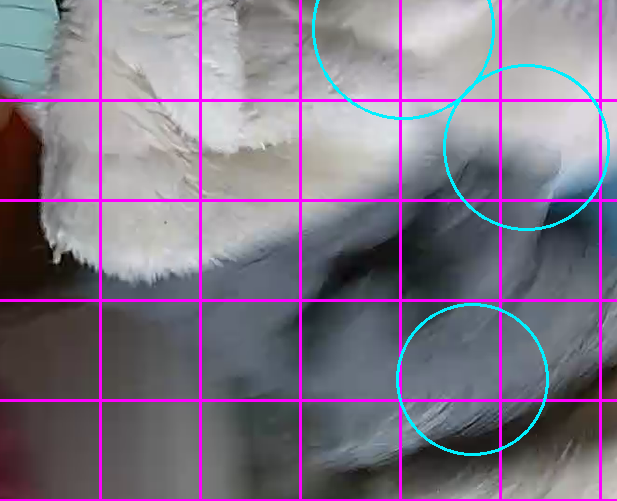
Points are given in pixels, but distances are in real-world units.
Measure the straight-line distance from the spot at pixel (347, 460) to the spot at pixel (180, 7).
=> Approximately 790 mm
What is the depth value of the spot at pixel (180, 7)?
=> Approximately 98 mm
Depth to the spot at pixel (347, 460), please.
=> Approximately 799 mm
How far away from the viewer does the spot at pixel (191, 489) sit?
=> Approximately 735 mm
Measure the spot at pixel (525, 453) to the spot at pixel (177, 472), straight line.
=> Approximately 482 mm
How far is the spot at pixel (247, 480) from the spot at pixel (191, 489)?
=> Approximately 126 mm
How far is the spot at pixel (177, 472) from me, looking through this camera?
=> Approximately 732 mm
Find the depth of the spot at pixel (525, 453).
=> Approximately 744 mm
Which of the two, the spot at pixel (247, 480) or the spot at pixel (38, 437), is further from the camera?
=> The spot at pixel (247, 480)
